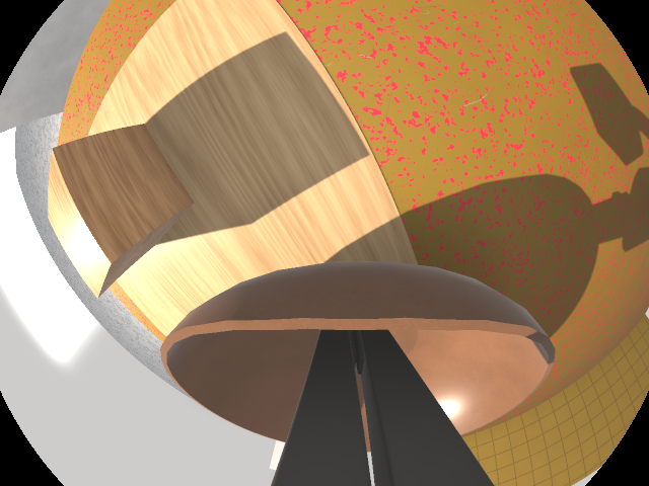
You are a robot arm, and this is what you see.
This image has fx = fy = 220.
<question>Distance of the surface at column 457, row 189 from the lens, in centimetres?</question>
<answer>About 8.1 centimetres from the camera.</answer>
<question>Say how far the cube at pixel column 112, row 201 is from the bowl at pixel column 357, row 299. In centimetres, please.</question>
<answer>About 9.4 centimetres, straight-line.</answer>
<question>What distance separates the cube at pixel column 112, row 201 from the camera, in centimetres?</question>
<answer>It's roughly 5.7 centimetres from the lens.</answer>
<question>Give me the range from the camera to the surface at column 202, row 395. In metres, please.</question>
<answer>Estimated at 0.100 metres.</answer>
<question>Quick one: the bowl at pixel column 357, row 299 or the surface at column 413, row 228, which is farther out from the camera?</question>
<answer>the surface at column 413, row 228</answer>
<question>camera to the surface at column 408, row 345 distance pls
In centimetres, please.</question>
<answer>About 13.0 centimetres from the camera.</answer>
